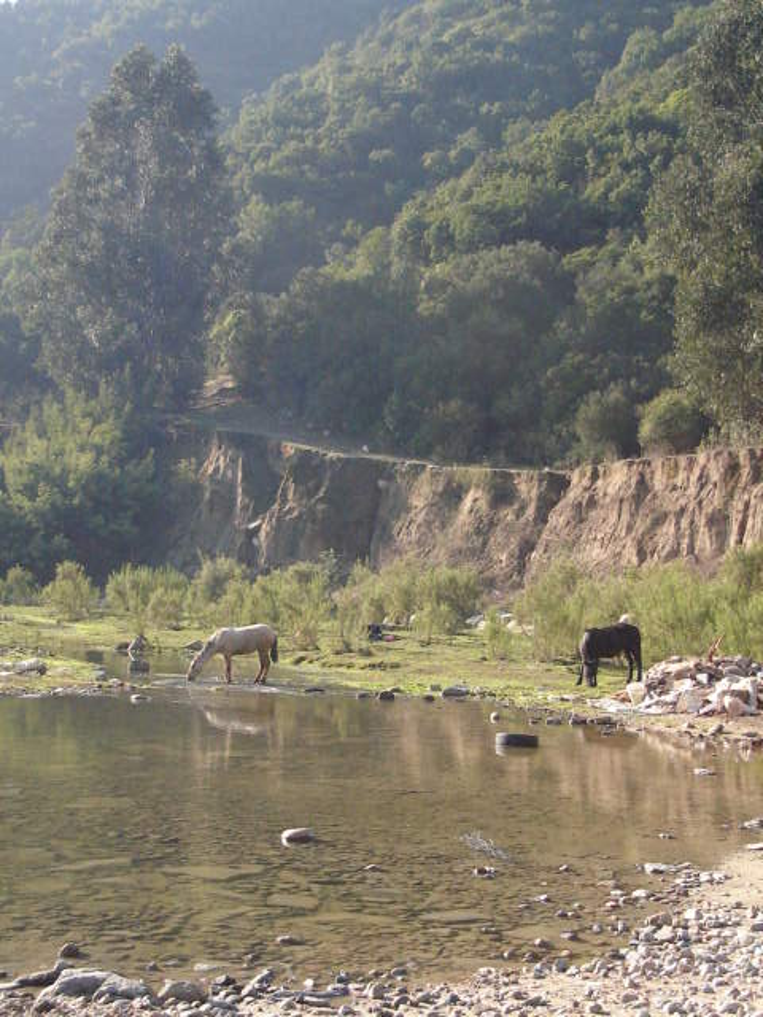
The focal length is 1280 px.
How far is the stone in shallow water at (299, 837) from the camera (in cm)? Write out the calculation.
Edge pixels: (279, 840), (315, 835)
Real size ≈ 41.4 cm
Size in the image = sqrt((315 - 279)^2 + (840 - 835)^2) = 36 px
Distance = focal length * real size / size in the image = 1280 * 41.4 / 36 = 1472.0 cm
